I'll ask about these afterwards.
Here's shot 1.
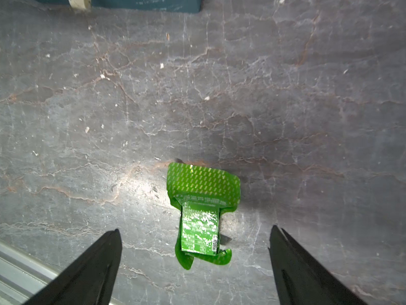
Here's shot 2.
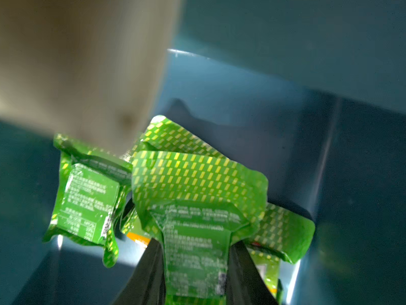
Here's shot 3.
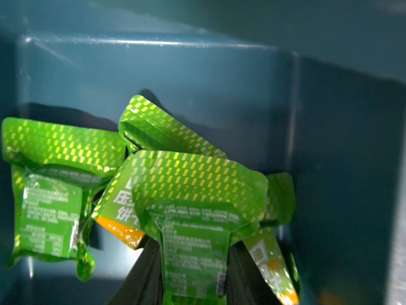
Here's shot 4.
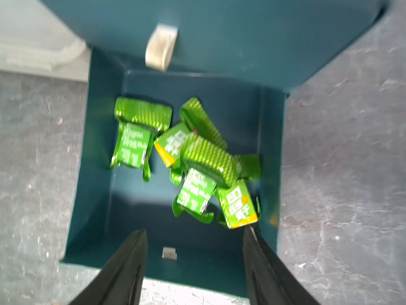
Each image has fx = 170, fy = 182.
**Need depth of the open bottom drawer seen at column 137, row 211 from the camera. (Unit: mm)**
208 mm

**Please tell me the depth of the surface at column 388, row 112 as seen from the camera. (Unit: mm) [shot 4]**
209 mm

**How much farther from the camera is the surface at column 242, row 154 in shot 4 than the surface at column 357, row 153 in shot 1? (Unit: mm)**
63 mm

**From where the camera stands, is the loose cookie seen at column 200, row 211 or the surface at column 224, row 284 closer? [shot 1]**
The loose cookie seen at column 200, row 211

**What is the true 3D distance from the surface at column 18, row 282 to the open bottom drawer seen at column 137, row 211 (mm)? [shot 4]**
177 mm

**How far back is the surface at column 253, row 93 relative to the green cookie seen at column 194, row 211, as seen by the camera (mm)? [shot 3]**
39 mm

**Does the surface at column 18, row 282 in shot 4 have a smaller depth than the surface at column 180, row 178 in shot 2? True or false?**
False

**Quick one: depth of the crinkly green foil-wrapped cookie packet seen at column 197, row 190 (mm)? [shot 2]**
77 mm

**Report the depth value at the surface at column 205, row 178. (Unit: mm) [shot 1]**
141 mm

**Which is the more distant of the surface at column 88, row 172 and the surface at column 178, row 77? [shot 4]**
The surface at column 178, row 77

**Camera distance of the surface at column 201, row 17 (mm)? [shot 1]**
151 mm

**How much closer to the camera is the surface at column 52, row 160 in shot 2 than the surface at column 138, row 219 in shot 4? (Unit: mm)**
96 mm

